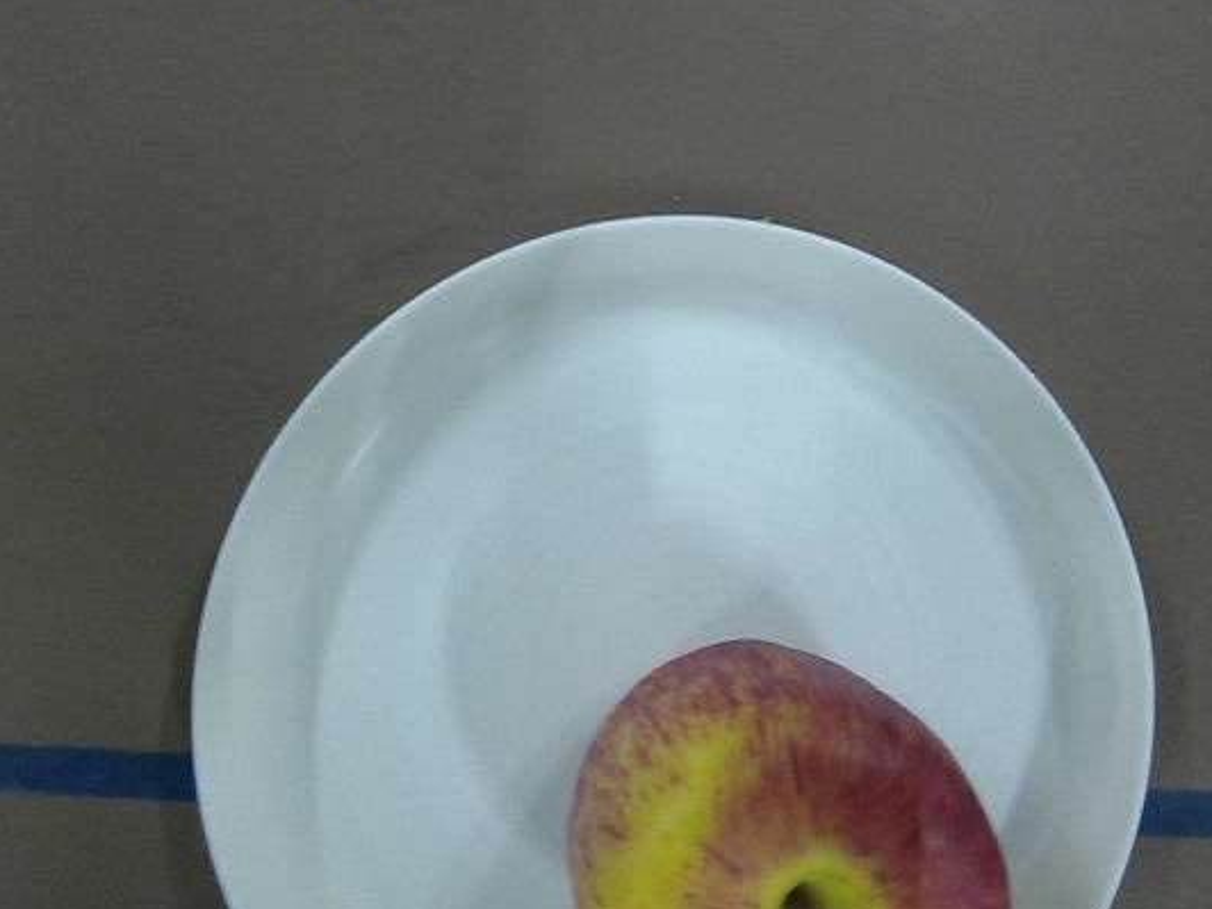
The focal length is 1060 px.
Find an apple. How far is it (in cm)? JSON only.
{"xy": [787, 812], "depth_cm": 17.6}
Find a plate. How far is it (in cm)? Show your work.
Pixel: (570, 511)
Opposite edges: (217, 569), (1135, 569)
Apparent span = 1135 − 217 = 918 px
Actual span ≈ 17.9 cm
Distance from the camera = focal length × actual span ÷ apparent span = 1060 × 17.9 ÷ 918 = 20.7 cm
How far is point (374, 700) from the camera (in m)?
0.210
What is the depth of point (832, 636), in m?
0.216
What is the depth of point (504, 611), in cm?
21.4
